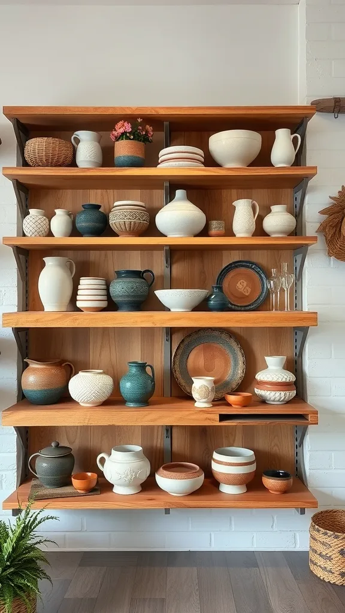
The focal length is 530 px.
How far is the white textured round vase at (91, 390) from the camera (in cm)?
224.0
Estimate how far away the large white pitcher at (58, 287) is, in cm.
229.5
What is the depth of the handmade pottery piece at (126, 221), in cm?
227.5
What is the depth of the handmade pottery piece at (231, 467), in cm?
223.0
